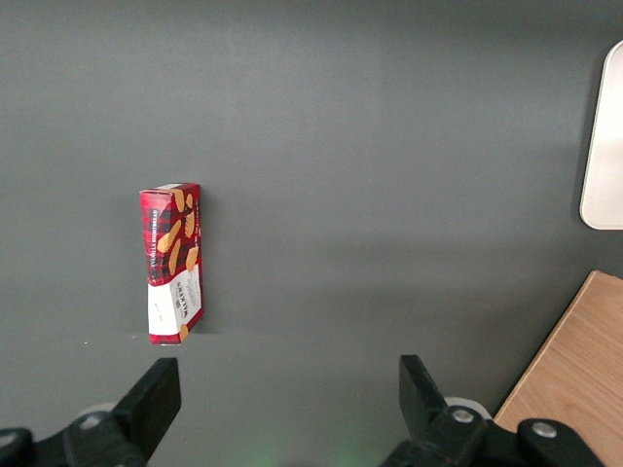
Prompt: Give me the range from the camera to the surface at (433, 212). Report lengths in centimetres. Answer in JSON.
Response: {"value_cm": 54.6}

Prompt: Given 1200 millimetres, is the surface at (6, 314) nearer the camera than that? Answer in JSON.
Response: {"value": true}

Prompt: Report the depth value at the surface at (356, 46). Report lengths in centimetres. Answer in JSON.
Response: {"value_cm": 49.0}

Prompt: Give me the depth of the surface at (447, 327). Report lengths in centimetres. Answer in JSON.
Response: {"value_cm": 59.3}

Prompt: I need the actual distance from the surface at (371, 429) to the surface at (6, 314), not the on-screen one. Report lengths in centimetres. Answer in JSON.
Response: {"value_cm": 58.6}

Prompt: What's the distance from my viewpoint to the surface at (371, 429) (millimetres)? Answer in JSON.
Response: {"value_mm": 637}

